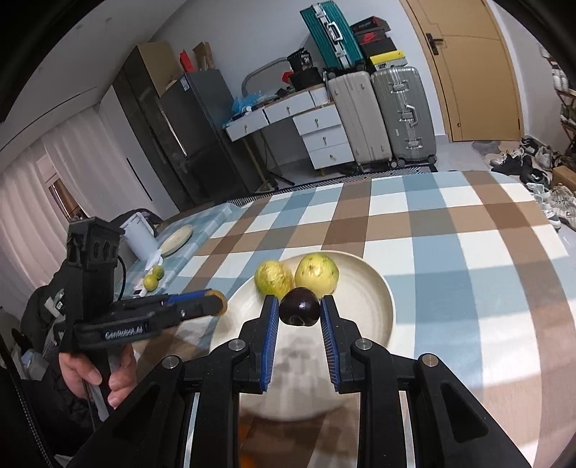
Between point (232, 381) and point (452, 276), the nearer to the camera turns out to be point (232, 381).
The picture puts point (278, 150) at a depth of 211 cm.
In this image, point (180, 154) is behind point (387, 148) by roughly 64 cm.
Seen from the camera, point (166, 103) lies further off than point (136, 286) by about 96 cm.
